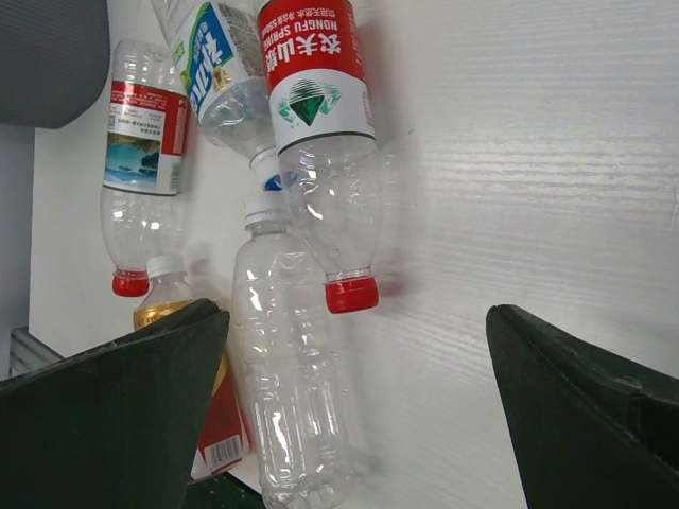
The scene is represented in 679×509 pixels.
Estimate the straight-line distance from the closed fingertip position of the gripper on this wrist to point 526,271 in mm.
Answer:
139

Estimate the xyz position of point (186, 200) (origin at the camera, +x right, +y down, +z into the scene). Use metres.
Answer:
(-0.146, -0.051, 0.444)

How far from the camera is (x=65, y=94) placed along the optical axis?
0.535 meters

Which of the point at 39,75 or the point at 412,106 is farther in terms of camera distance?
the point at 39,75

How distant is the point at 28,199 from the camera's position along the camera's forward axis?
2.340 ft

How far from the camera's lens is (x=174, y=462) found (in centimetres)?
11.3

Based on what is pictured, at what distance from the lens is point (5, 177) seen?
0.689m

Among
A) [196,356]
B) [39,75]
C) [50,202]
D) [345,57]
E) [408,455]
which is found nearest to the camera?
[196,356]

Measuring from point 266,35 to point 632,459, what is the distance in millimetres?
282

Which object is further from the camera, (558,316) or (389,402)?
(389,402)

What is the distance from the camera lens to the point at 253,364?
0.308 m

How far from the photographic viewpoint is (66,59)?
19.77 inches

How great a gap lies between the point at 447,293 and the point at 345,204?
8.2cm

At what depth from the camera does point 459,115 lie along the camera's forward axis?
0.879 feet

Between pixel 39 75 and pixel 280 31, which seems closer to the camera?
pixel 280 31

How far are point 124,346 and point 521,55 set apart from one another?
24.2 cm

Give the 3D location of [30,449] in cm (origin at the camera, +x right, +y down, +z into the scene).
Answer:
(-4.3, 2.7, 6.5)

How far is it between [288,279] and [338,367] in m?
0.075

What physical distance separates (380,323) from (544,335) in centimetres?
20.5

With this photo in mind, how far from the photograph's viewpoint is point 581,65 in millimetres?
225

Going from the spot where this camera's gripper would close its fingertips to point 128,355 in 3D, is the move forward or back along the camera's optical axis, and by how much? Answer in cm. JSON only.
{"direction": "back", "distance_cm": 5.3}

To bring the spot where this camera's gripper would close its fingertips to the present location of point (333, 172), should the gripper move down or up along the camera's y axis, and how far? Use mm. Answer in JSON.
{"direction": "up", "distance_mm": 66}

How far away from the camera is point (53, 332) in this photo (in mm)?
648

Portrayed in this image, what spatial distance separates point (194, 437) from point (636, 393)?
107 mm

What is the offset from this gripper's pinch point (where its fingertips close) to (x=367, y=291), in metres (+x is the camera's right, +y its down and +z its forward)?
(0.012, 0.004, 0.125)

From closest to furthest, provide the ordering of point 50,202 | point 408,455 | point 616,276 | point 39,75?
point 616,276
point 408,455
point 39,75
point 50,202

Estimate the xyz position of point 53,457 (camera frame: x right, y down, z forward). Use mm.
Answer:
(-43, 30, 70)
